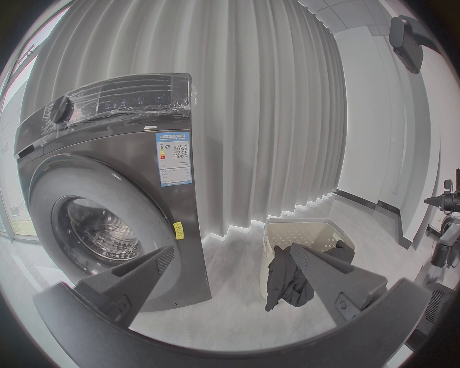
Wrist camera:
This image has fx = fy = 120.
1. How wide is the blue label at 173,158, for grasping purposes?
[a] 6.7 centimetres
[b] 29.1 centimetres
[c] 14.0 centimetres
[a] 6.7 centimetres
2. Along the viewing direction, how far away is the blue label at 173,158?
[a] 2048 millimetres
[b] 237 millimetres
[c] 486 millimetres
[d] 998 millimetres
[b] 237 millimetres
